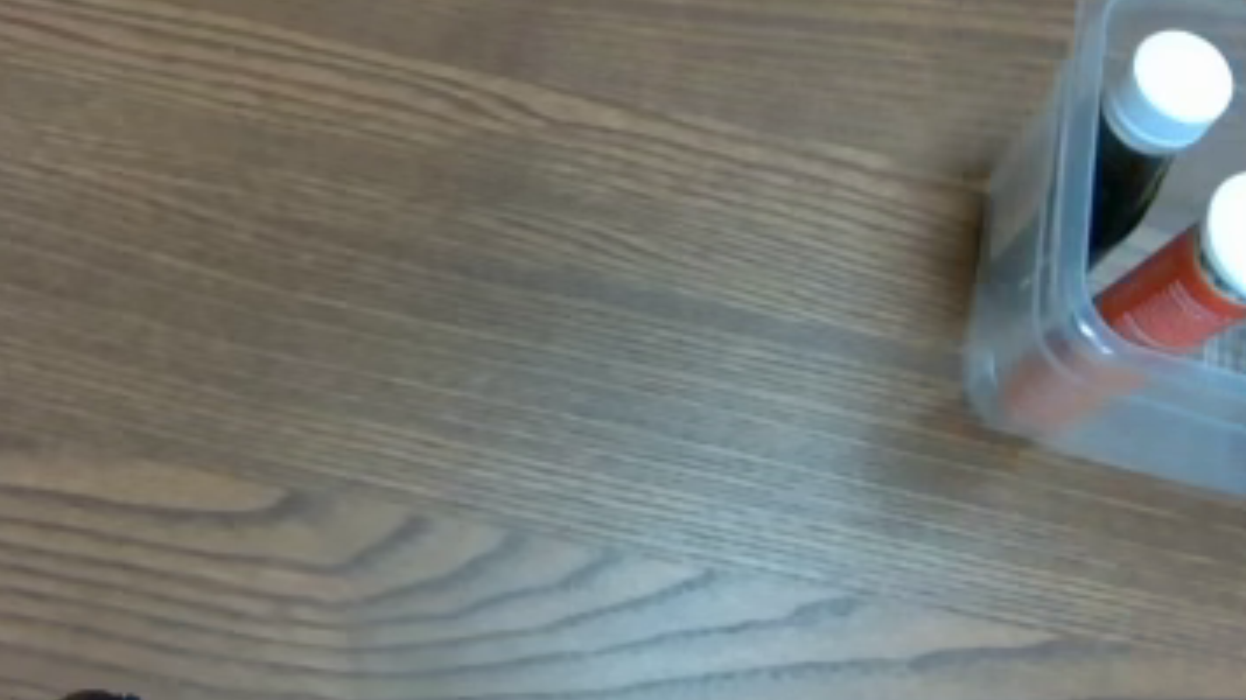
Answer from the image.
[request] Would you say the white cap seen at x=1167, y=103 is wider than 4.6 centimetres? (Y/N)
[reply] N
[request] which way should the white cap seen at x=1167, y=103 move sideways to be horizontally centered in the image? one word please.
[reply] left
